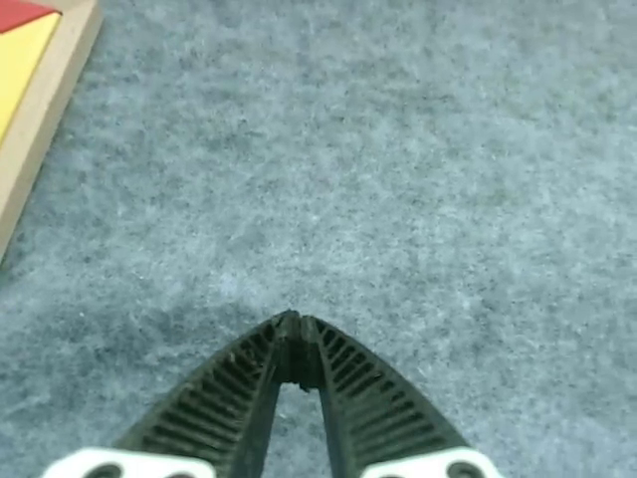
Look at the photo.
<question>What depth does the camera see point [37, 276] at?</question>
<answer>14.5 centimetres.</answer>
<question>What depth does the camera see point [62, 54] at?</question>
<answer>16.1 centimetres.</answer>
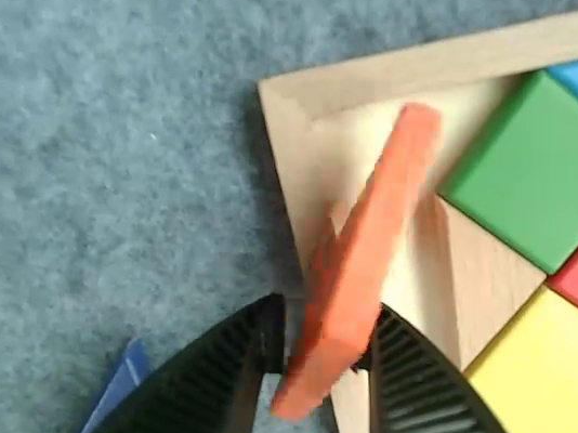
<question>What depth does the camera see point [175, 189] at?</question>
<answer>12.1 centimetres.</answer>
<question>What depth does the camera see point [158, 275] at?</question>
<answer>12.7 centimetres.</answer>
